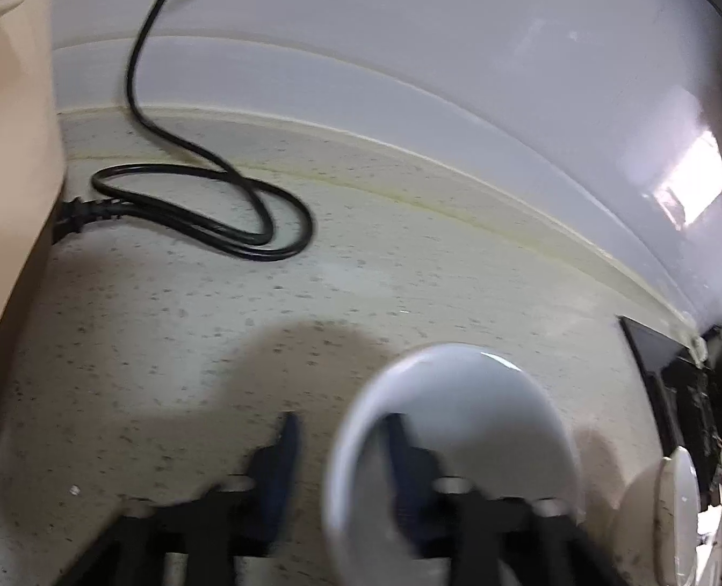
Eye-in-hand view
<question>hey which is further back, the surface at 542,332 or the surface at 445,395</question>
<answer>The surface at 542,332.</answer>
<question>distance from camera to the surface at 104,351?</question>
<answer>11.1 cm.</answer>
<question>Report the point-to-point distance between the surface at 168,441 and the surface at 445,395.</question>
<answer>11.0 cm.</answer>
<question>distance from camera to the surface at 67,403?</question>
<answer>9.0 cm.</answer>
